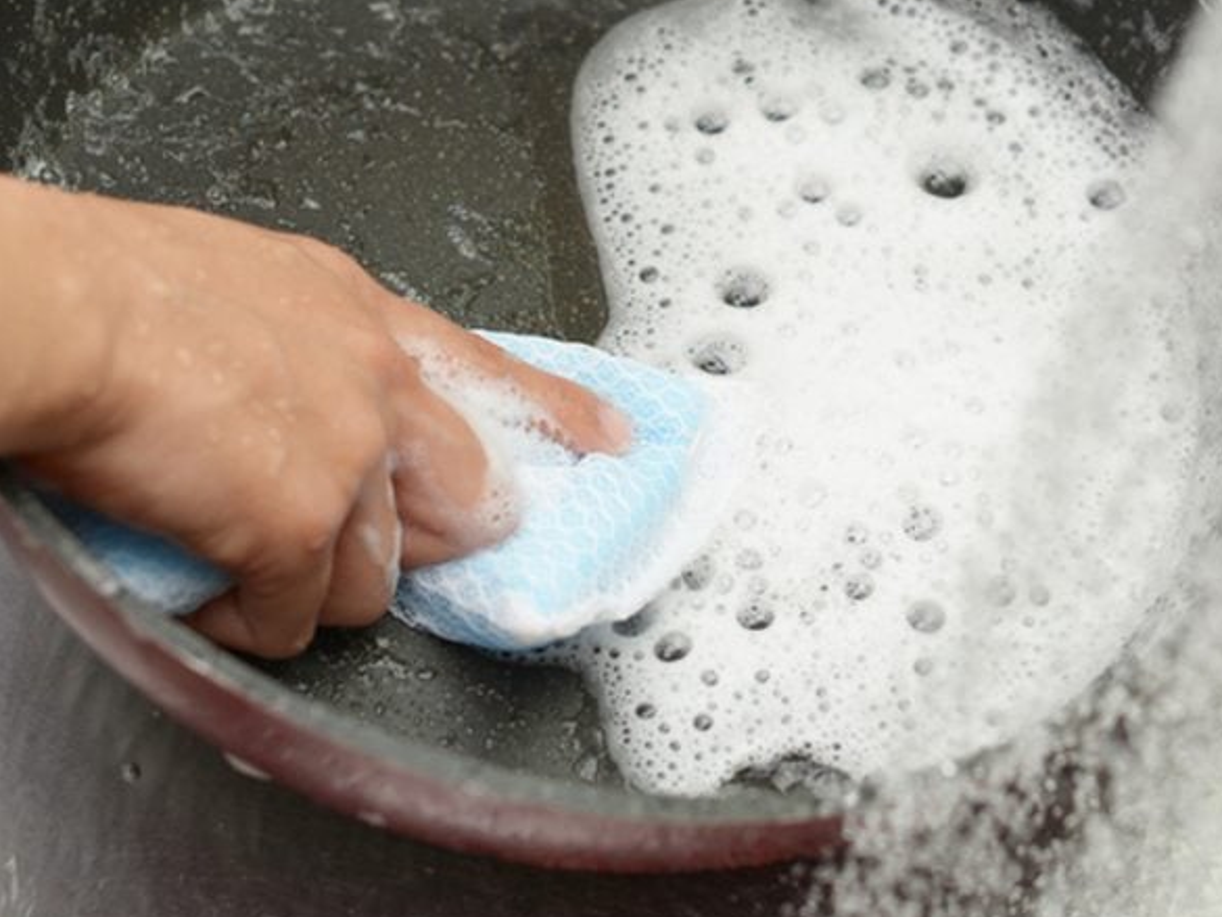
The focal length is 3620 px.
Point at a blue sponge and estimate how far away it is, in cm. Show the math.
Position in the image: (556, 531)
Opposite edges: (130, 590), (727, 481)
Apparent span = √((727 − 130)² + (590 − 481)²) = 607 px
Physical span ≈ 11.0 cm
Distance from the camera = focal length × physical span ÷ apparent span = 3620 × 11.0 ÷ 607 = 65.6 cm
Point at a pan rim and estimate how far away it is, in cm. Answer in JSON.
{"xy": [228, 673], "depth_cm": 55.5}
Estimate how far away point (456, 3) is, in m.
0.773
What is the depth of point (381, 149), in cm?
73.9
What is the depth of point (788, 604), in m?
0.681
